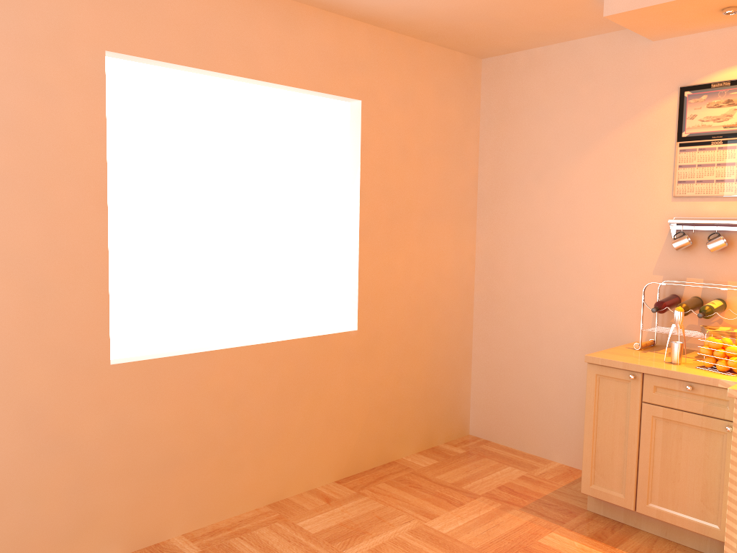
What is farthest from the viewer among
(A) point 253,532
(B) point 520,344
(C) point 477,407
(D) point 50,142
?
(C) point 477,407

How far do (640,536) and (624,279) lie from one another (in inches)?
56.3

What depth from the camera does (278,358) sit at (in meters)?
3.46

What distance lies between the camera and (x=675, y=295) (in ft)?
11.6

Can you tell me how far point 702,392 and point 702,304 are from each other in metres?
0.69

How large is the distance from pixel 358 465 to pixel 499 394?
1185 mm

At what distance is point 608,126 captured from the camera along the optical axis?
151 inches

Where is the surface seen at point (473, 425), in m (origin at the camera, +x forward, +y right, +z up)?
(4.68, 0.77, -1.09)

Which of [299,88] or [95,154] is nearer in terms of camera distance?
[95,154]

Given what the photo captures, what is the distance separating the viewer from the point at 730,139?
11.0 ft

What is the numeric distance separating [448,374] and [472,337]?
0.36 m

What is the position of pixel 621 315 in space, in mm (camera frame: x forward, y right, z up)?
(3829, 1517, -235)

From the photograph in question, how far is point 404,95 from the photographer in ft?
13.1

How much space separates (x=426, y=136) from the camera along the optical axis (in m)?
4.14

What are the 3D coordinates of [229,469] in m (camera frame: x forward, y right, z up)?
(3.30, -0.72, -1.00)

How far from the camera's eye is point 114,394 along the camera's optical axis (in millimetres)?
2854

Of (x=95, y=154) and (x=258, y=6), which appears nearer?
(x=95, y=154)

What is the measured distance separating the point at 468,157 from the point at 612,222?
3.63ft

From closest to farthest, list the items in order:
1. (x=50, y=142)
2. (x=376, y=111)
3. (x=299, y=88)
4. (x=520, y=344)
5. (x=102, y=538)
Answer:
(x=50, y=142), (x=102, y=538), (x=299, y=88), (x=376, y=111), (x=520, y=344)

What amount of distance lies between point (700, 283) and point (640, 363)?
0.65 m

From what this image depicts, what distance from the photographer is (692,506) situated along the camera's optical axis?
9.88 ft

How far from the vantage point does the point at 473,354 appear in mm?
4649

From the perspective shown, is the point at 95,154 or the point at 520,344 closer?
the point at 95,154
